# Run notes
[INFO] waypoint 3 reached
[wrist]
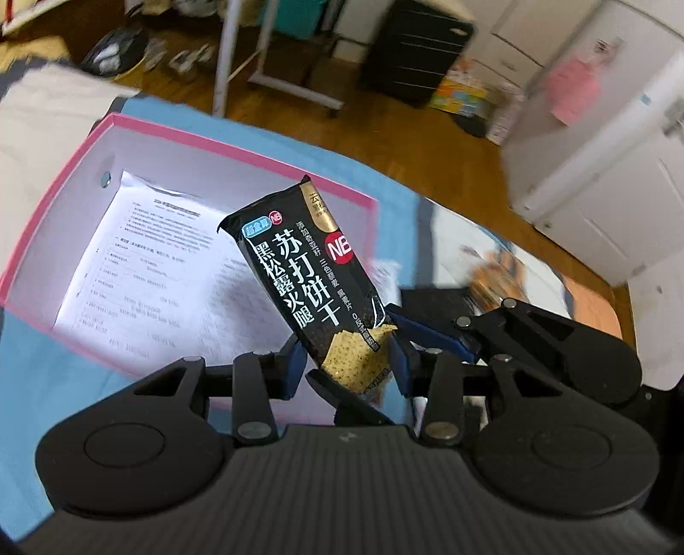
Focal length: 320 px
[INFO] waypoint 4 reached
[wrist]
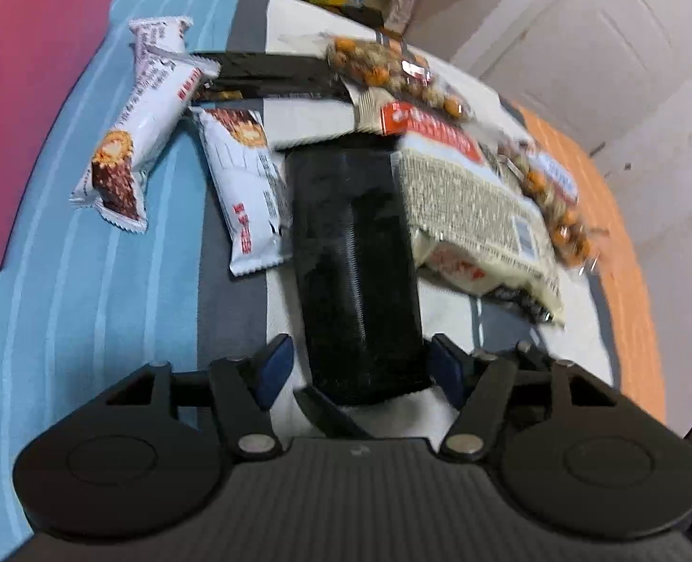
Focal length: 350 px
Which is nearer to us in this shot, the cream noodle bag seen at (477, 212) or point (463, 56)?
cream noodle bag seen at (477, 212)
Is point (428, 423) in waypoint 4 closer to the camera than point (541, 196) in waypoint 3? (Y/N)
Y
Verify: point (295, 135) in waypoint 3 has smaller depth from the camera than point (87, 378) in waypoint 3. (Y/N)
N
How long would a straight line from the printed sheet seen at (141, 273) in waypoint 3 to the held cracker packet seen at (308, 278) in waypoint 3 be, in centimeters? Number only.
23.3
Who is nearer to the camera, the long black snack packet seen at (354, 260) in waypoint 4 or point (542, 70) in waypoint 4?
long black snack packet seen at (354, 260) in waypoint 4
